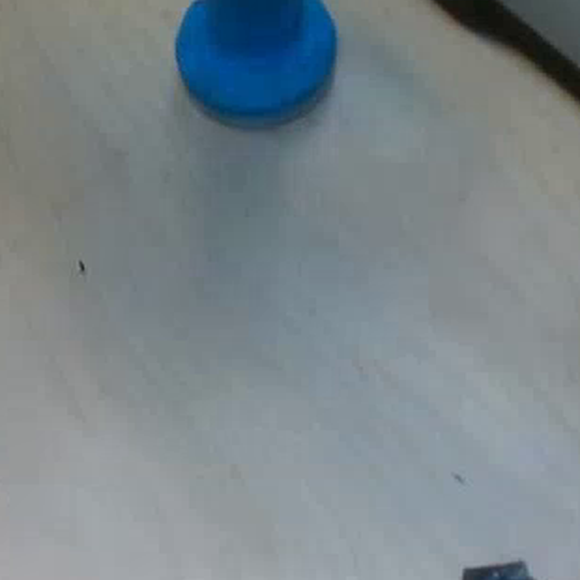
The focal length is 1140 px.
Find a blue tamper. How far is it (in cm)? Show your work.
Location: (255, 34)
Edge pixels: (176, 37), (335, 37)
Span in the image = 335 − 176 = 159 px
Real span ≈ 5.0 cm
Depth = focal length × real span ÷ span in the image = 1140 × 5.0 ÷ 159 = 35.8 cm
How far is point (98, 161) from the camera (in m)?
0.366
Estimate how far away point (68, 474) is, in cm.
32.8
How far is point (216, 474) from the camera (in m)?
0.325
